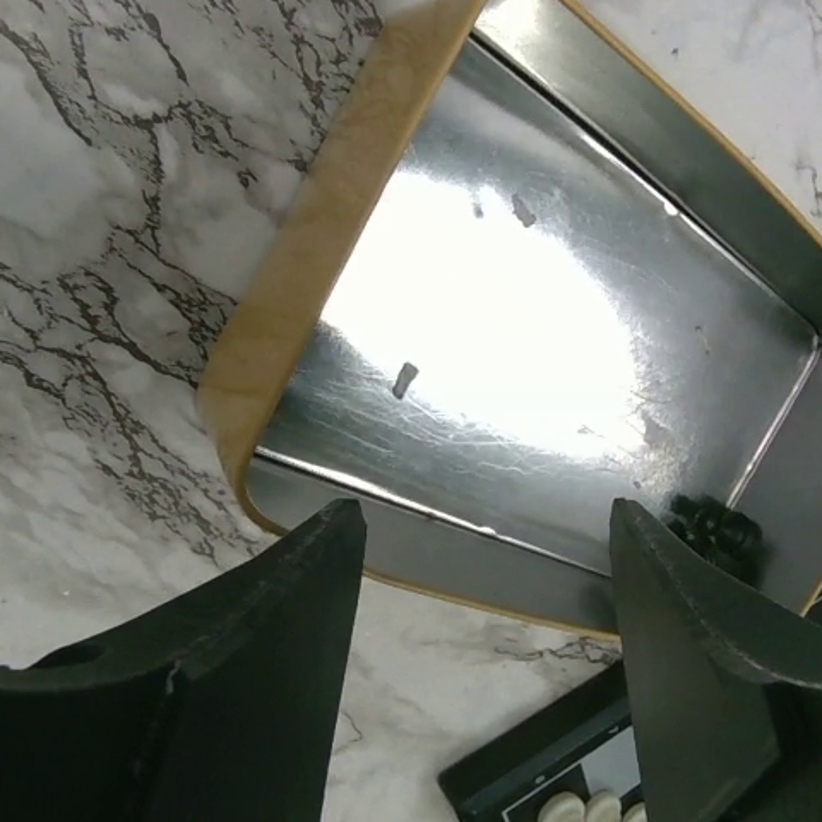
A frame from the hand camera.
sideways offset of the silver tray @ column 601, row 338 from fingertips: right: 3 centimeters
the silver tray approach-axis distance ahead of gripper: 8 centimeters
